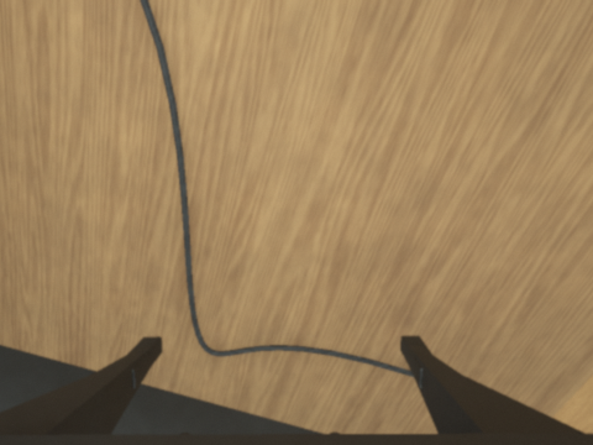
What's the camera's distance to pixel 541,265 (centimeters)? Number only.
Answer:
39.1
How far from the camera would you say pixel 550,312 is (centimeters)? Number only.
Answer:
41.6
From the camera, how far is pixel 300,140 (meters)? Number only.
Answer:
0.356
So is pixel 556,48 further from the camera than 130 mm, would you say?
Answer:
yes
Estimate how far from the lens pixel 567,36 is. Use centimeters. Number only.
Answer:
30.0
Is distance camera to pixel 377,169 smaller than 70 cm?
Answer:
yes
